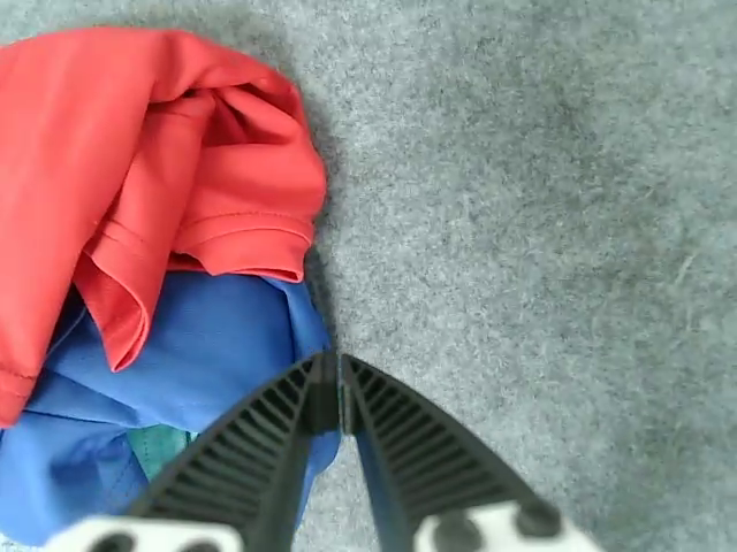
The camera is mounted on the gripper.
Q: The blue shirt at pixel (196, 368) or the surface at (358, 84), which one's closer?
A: The blue shirt at pixel (196, 368).
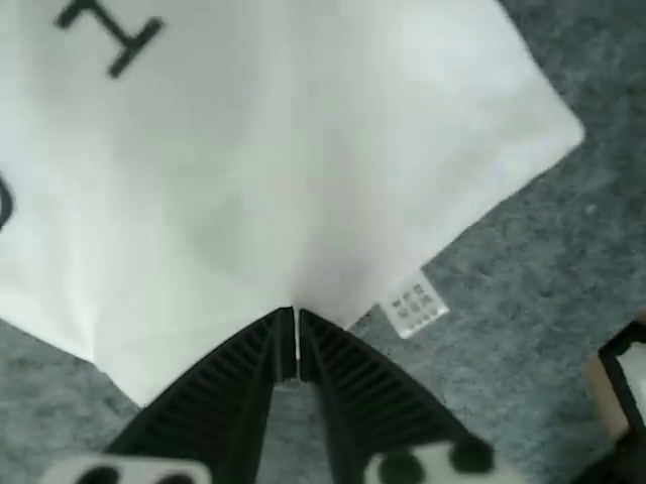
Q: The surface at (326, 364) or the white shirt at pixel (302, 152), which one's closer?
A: The surface at (326, 364).
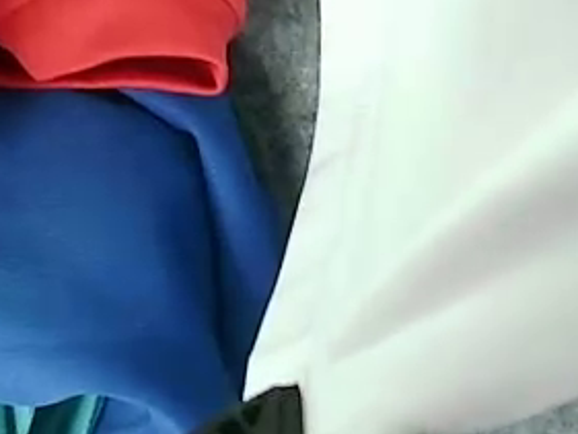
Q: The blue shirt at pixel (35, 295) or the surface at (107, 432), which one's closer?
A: The blue shirt at pixel (35, 295).
